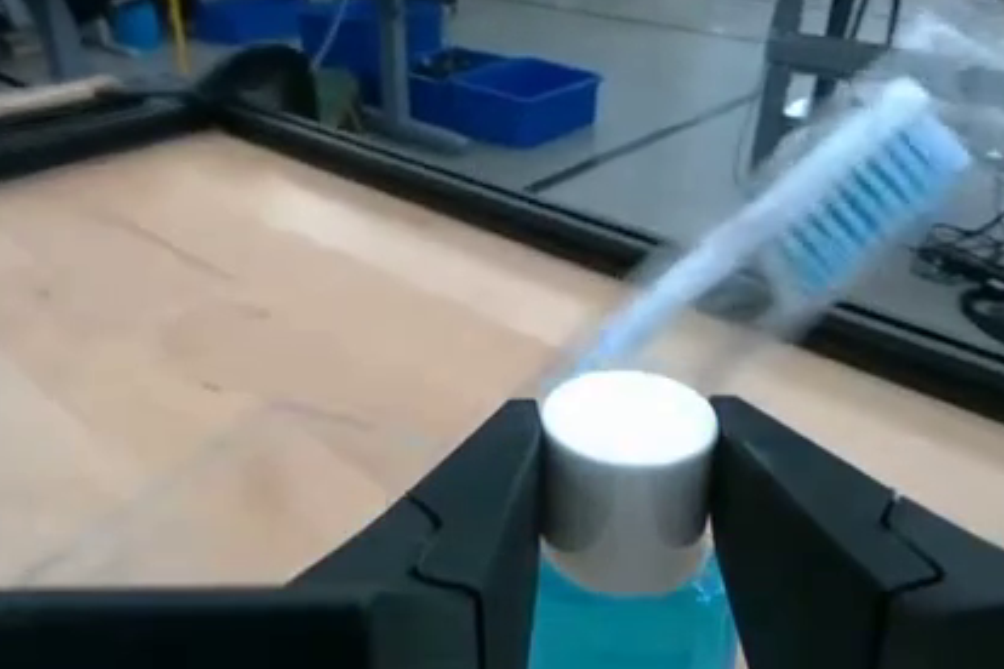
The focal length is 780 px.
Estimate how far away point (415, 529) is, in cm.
6.7
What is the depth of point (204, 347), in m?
0.307
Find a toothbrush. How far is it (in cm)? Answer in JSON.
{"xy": [876, 173], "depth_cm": 10.3}
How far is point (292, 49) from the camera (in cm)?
56.6
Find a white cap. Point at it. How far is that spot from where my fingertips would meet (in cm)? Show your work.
Where the fingertips would meet: at (620, 426), depth ≈ 10.9 cm
White cap: at (629, 422), depth ≈ 9.6 cm
Ahead = object depth - fingertip depth = 9.6 - 10.9 = -1.3 cm
Right of the fingertips ≈ 0.0 cm
Down from the fingertips ≈ -0.3 cm
Total distance = √(ahead² + right² + down²) = √((-1.3)² + 0.0² + (-0.3)²) = 1.3 cm
